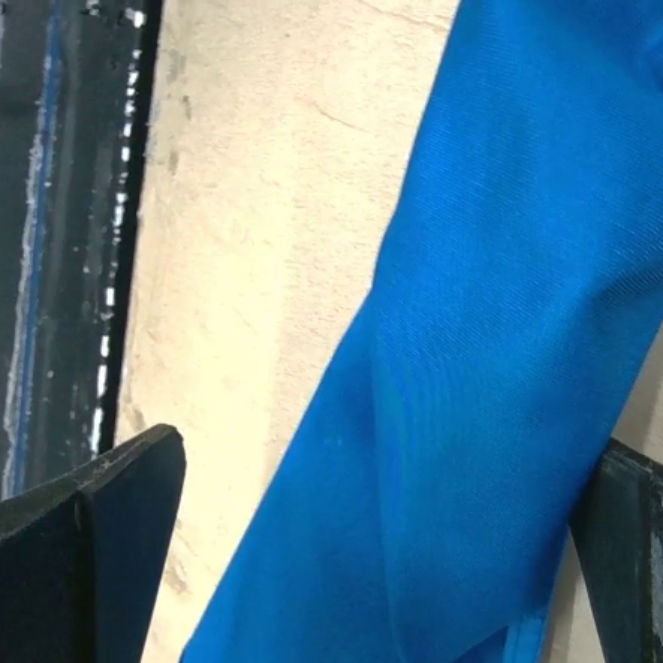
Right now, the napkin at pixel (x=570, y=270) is two inches from the gripper tips.
